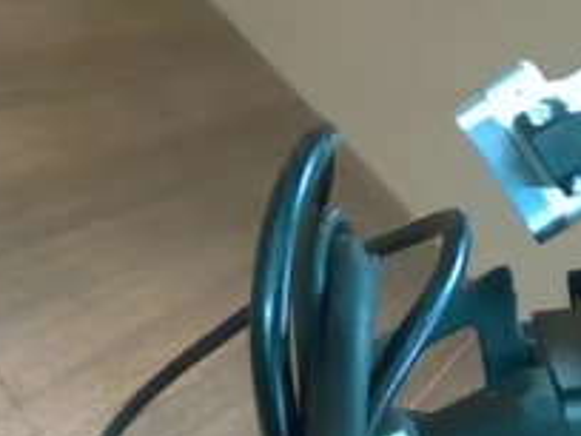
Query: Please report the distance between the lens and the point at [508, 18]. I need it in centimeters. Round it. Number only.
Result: 82
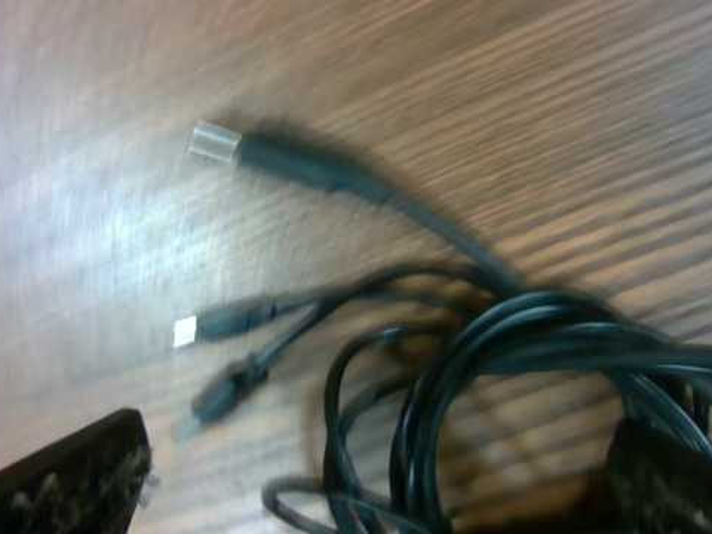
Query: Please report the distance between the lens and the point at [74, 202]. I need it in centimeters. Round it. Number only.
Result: 14
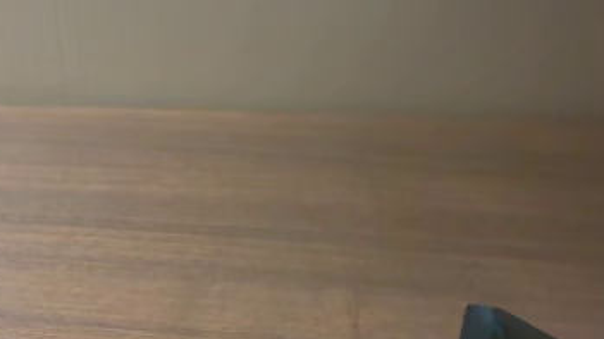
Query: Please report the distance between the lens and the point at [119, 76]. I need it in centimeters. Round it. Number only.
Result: 61
